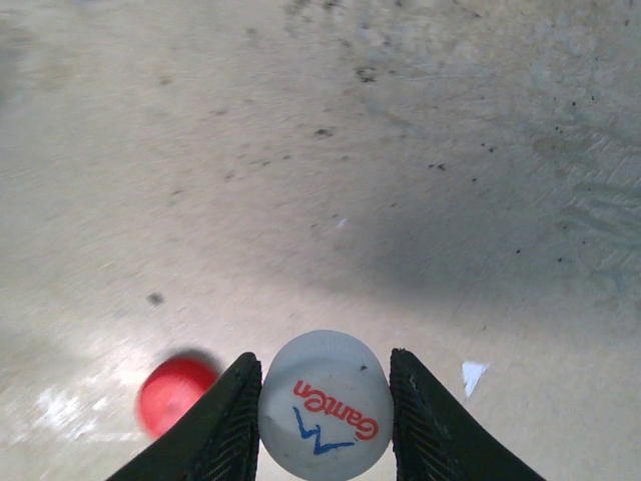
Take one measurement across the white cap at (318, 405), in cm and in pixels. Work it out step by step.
Real size ≈ 3.0 cm
Edges: (258, 405), (392, 405)
Size in the image = 392 − 258 = 134 px
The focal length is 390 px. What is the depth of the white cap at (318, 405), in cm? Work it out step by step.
Depth = focal length × real size / size in the image = 390 × 3.0 / 134 = 8.7 cm
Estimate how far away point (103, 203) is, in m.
0.149
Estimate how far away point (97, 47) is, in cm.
14.5
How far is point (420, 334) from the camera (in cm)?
14.8
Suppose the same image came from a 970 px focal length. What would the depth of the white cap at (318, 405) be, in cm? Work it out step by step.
Depth = focal length × real size / size in the image = 970 × 3.0 / 134 = 21.7 cm
